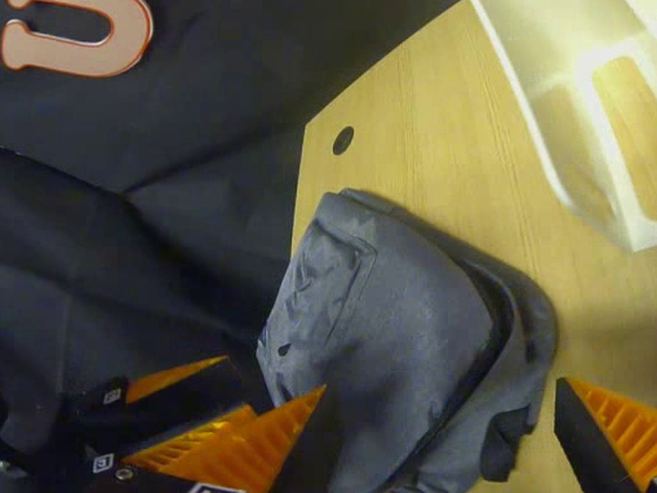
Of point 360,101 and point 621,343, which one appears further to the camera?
point 360,101

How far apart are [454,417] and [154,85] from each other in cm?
71.5

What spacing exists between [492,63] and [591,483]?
0.463m

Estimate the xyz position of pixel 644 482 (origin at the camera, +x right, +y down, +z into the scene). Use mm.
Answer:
(66, 64, 58)

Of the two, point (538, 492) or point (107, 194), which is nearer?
point (538, 492)

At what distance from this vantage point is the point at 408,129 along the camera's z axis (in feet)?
1.650

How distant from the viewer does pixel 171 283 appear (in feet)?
2.884

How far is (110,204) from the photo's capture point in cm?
90.1

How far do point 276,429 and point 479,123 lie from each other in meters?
0.391

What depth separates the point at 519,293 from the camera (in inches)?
11.29

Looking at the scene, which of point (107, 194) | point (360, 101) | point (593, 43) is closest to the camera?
point (593, 43)

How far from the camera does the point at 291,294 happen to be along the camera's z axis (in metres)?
0.480

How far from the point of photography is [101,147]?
800 millimetres

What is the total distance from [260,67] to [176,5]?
197 millimetres

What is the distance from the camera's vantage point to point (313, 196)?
0.677 m

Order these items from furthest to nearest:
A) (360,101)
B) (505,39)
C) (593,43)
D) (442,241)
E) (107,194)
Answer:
(107,194)
(360,101)
(442,241)
(593,43)
(505,39)

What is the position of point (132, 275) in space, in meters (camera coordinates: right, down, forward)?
(-0.428, 0.073, 0.820)

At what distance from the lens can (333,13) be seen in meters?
0.509

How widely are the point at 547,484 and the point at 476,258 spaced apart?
233mm

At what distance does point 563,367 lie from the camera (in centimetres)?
26.1

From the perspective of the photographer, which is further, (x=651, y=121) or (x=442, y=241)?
(x=442, y=241)

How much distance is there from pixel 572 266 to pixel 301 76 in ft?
1.844

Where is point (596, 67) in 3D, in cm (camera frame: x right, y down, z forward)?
(22.3, -17.8, 27.0)
